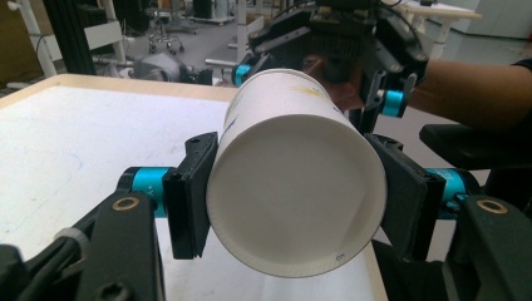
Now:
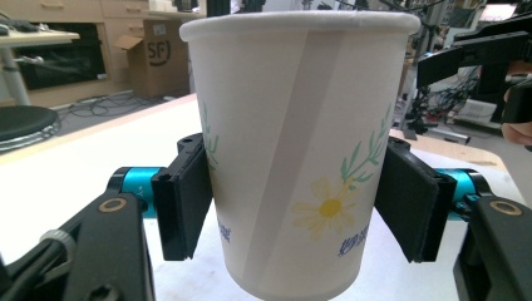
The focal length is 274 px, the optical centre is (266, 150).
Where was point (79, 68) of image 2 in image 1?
out of view
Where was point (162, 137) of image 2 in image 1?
[4, 141]
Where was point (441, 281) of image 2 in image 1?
hidden
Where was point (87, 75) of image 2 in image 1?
out of view
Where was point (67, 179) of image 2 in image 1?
out of view
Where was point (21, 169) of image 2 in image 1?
out of view
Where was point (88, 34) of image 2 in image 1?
out of view
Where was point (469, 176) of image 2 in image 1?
on the gripper
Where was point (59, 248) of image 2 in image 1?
on the gripper
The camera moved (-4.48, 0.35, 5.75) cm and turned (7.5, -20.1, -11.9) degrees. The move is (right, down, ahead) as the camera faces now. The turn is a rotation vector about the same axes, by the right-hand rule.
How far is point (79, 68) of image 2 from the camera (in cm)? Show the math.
In image 1: out of view, so can't triangulate
Depth by eye ~ 226.0 cm
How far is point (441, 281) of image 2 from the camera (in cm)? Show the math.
In image 1: hidden, so can't triangulate
Depth by eye ~ 19.6 cm
